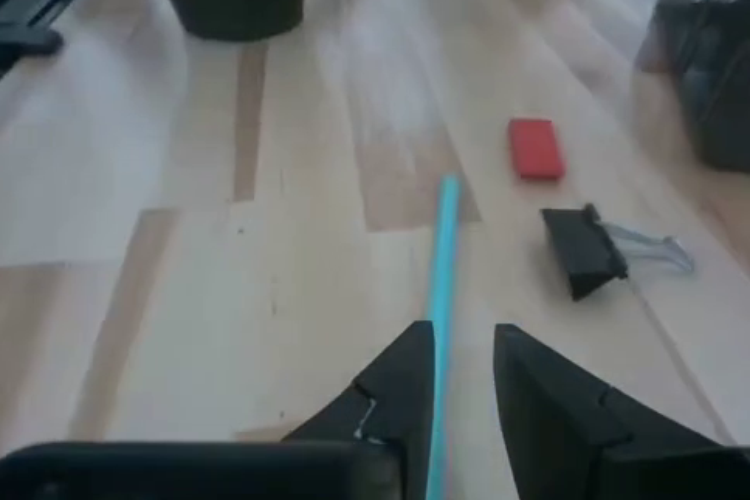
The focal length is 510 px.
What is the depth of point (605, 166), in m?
0.226
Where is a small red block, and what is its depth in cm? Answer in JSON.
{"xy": [536, 160], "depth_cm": 21.9}
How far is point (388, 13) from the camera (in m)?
0.354
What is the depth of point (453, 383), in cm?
14.6
